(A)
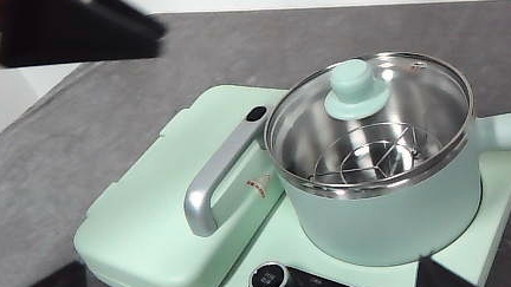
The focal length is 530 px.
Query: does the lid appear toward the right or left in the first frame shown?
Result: right
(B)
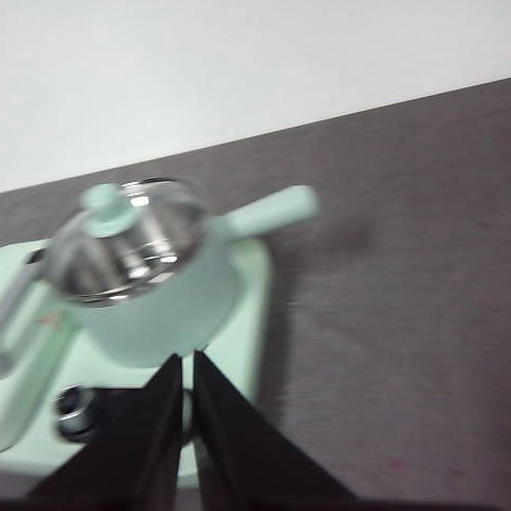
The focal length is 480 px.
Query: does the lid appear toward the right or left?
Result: left
